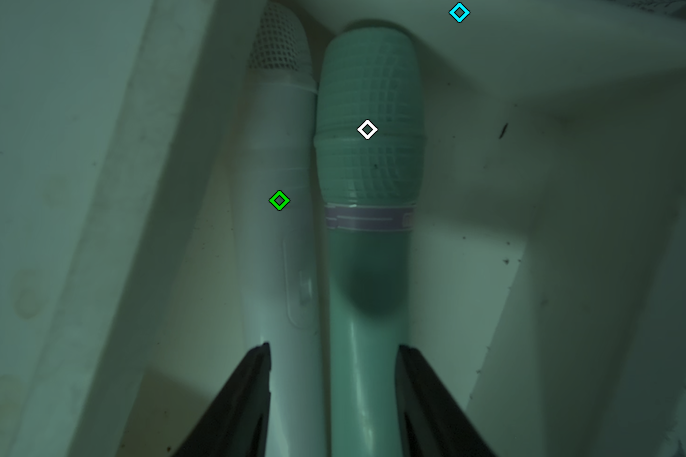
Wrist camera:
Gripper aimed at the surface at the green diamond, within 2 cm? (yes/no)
No.

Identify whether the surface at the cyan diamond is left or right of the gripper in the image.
right

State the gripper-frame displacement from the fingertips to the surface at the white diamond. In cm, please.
1.0 right, then 5.5 up, then 4.5 forward

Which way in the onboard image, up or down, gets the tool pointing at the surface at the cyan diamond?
up

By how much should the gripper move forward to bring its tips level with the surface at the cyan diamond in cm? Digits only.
5.0

